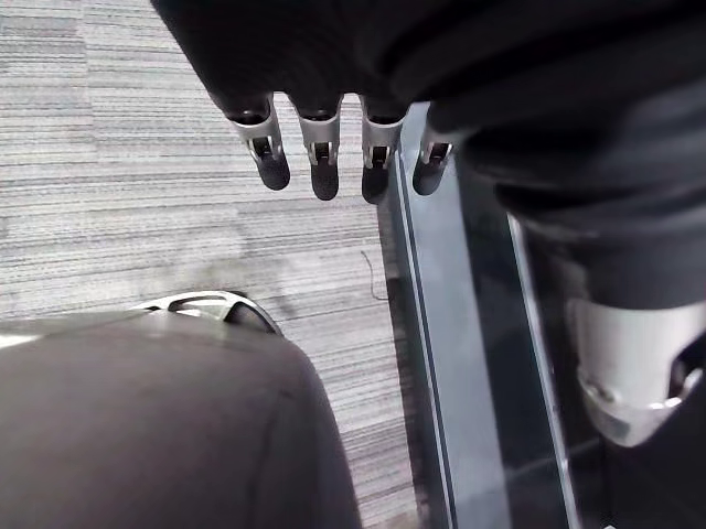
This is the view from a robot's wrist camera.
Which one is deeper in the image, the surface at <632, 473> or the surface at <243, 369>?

the surface at <632, 473>

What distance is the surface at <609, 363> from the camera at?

3.6 inches

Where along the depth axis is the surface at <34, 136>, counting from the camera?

20.1 inches

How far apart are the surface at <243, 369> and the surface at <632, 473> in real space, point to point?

27.6 inches

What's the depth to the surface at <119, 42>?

21.7 inches

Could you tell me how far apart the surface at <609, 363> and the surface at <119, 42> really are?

30.4 inches

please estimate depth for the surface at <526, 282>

22.9 inches

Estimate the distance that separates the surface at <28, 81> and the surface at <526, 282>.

34.1 inches

